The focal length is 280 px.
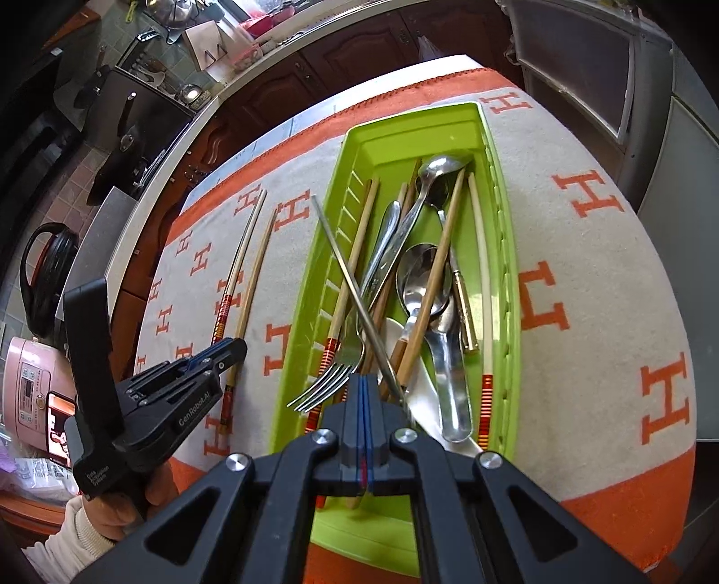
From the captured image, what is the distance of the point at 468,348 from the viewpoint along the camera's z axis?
13.7 centimetres

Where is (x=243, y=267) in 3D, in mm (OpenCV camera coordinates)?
(-128, -46, 279)

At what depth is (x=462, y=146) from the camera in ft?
0.64

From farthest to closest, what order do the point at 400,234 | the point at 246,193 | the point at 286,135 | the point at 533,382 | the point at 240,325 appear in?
the point at 286,135
the point at 246,193
the point at 240,325
the point at 400,234
the point at 533,382

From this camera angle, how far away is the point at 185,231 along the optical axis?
42.5 cm

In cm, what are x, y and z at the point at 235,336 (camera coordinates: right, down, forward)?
(-11.7, 2.5, 23.9)

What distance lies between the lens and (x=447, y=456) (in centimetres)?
7.2

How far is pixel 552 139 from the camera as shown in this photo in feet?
0.54

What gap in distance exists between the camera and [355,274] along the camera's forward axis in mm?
196

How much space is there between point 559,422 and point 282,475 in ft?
0.45

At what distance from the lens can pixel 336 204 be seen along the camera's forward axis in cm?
18.8

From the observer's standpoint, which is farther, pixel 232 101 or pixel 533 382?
pixel 232 101

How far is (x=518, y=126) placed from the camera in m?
0.18

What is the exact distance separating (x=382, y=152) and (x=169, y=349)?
355 millimetres

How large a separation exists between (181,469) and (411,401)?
276 mm

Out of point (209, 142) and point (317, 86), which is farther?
point (317, 86)

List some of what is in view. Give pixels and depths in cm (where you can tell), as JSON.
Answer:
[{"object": "green tray", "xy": [404, 117], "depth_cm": 18.8}, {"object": "fork", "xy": [328, 391], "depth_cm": 14.8}, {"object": "thin metal chopstick", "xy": [346, 269], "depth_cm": 16.2}, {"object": "pink cooker", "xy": [31, 382]}]

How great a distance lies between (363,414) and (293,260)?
0.18m
